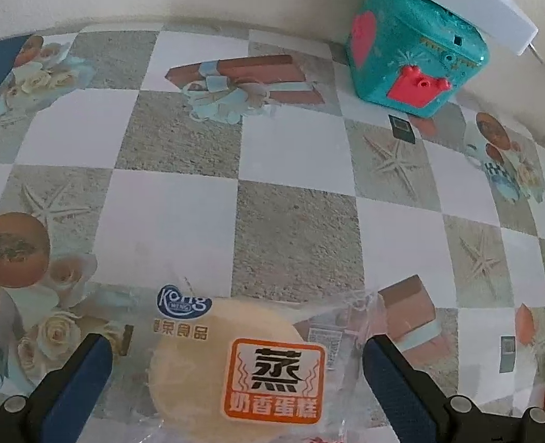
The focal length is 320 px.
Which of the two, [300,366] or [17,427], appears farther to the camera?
[300,366]

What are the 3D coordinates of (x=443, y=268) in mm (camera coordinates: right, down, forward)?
(105, 26, 173)

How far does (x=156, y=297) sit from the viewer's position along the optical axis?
0.430 ft

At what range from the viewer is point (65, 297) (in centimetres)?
12.0

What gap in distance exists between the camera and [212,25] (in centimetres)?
21.8

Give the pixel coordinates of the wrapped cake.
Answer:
(236,374)

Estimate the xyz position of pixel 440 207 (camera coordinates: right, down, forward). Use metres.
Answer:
(0.113, -0.011, 0.193)

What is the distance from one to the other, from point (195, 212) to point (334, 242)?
0.072m

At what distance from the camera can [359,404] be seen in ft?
0.429

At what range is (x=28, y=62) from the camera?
170 mm

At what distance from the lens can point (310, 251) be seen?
15.7 cm

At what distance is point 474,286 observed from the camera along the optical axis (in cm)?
17.4

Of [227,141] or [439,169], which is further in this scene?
[439,169]

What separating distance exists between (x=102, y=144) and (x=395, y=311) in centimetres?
18.3

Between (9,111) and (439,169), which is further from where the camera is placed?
(439,169)

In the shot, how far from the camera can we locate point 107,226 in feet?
0.455

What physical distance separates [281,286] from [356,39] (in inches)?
7.59

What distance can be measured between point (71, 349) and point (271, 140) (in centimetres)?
15.2
